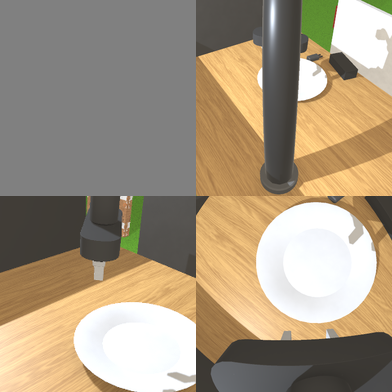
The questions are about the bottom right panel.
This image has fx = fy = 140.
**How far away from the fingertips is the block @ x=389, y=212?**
0.270 m.

